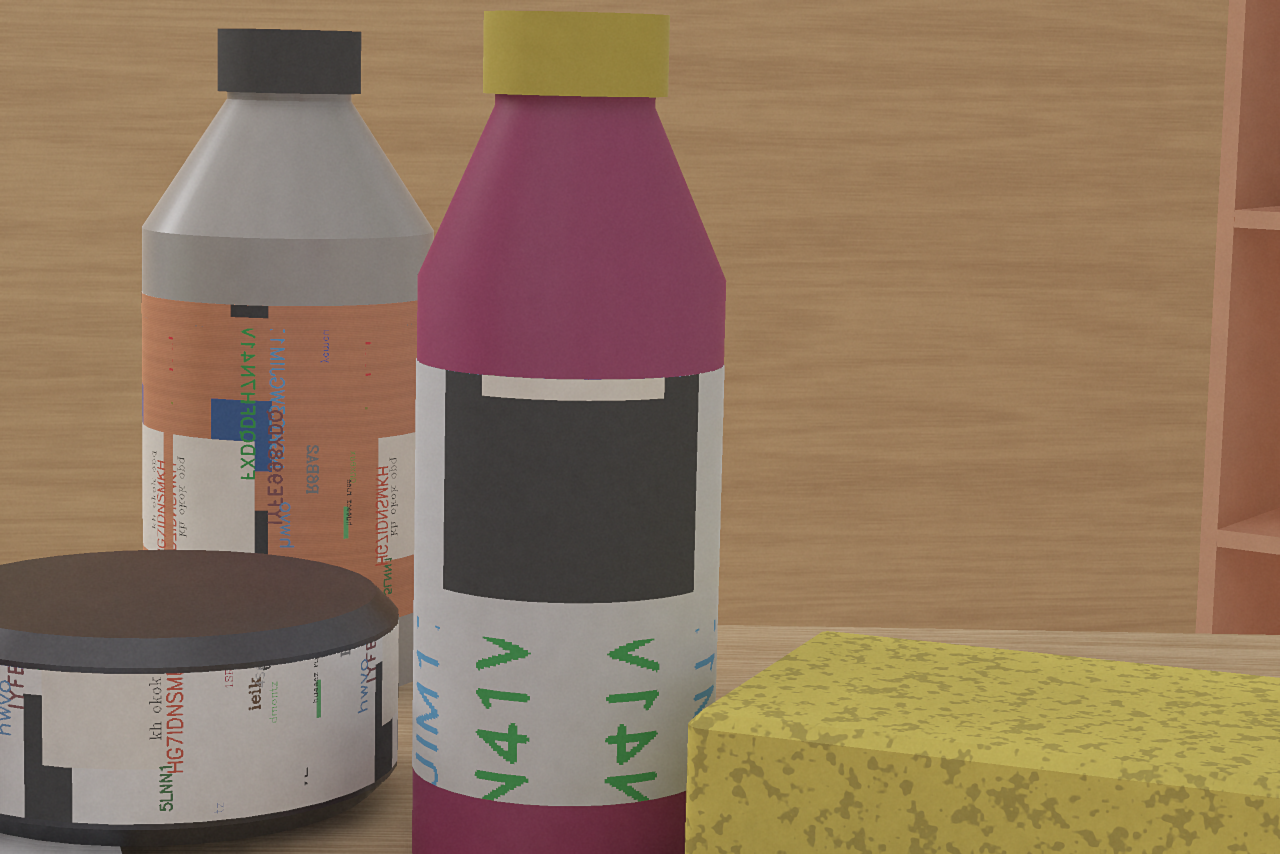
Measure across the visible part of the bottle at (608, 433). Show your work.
True span ≈ 4.9 cm
Edges: (415, 431), (722, 435)
Span in the image = sqrt((722 - 415)^2 + (435 - 431)^2) = 307 px
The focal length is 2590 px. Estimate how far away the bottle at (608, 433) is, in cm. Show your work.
Distance from the camera = focal length * true span / span in the image = 2590 * 4.9 / 307 = 41.3 cm
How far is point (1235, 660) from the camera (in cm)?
58.9
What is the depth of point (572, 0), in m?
2.766
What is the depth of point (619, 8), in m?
2.776
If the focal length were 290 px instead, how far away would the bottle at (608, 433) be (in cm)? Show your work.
Distance from the camera = focal length * true span / span in the image = 290 * 4.9 / 307 = 4.6 cm
